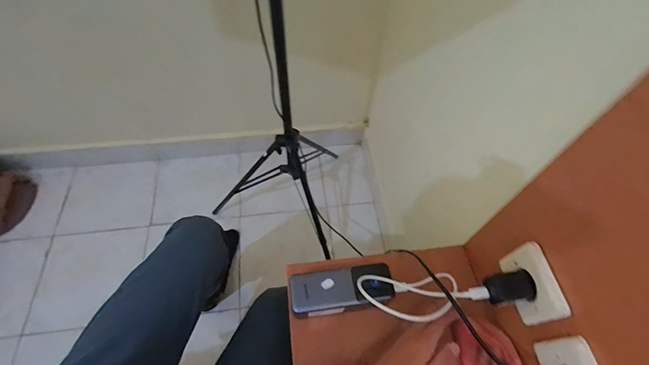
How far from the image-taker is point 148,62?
72.0cm

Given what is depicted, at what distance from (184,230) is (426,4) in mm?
833

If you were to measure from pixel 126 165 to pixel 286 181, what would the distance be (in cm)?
60.2

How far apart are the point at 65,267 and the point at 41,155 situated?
44.0 cm

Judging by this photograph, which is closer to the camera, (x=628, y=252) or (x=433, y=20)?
(x=628, y=252)

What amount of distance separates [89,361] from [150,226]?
0.749 meters

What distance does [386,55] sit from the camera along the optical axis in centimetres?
100.3

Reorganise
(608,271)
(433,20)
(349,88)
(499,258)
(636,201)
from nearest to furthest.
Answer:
(636,201), (608,271), (499,258), (433,20), (349,88)

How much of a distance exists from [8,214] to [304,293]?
1.165m

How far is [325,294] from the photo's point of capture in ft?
1.491

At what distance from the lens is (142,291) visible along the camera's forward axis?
0.487m

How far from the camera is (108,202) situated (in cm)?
113.2

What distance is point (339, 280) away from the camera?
46.2 cm

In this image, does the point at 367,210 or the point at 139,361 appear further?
the point at 367,210

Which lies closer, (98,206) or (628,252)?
(628,252)

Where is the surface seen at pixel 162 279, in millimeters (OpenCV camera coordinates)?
(-247, 148, 501)

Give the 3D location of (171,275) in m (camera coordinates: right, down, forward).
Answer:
(-0.237, 0.144, 0.508)

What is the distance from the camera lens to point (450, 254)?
1.750 feet

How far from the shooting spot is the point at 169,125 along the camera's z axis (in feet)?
3.561

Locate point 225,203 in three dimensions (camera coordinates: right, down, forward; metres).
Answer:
(-0.320, 0.068, 1.059)

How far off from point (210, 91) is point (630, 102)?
902 mm

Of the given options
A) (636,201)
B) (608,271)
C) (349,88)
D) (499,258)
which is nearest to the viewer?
(636,201)

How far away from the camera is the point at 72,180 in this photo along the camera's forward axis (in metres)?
1.245
